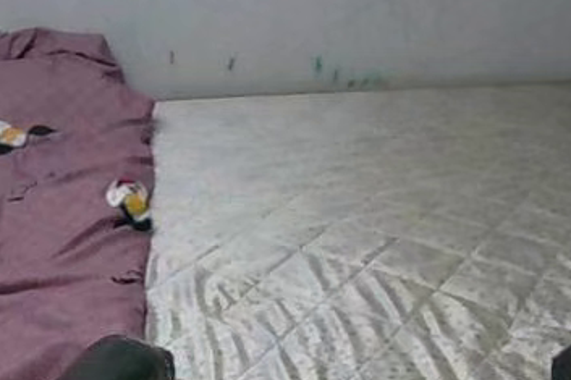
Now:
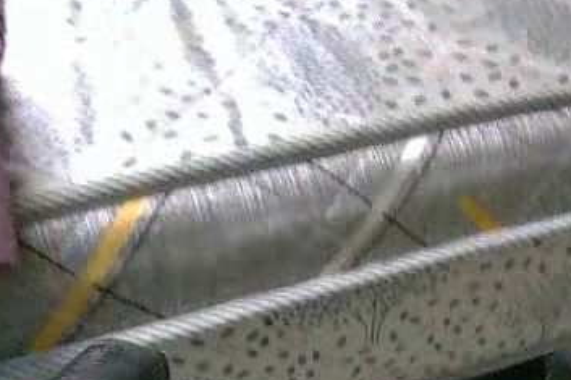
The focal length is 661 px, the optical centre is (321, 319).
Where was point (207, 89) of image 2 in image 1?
out of view
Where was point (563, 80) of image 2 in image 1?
out of view
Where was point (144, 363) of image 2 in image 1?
on the gripper
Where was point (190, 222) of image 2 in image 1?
out of view
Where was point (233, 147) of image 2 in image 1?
out of view
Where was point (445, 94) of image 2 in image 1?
out of view
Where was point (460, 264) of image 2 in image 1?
out of view
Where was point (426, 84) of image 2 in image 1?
out of view
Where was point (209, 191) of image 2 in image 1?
out of view
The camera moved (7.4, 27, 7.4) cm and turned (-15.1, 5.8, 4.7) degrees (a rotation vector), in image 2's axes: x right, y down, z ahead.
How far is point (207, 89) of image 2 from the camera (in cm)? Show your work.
Same point in image 1: out of view, so can't triangulate
Estimated depth ~ 35.7 cm
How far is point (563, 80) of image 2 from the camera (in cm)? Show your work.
Same point in image 1: out of view, so can't triangulate
Estimated depth ~ 37.7 cm
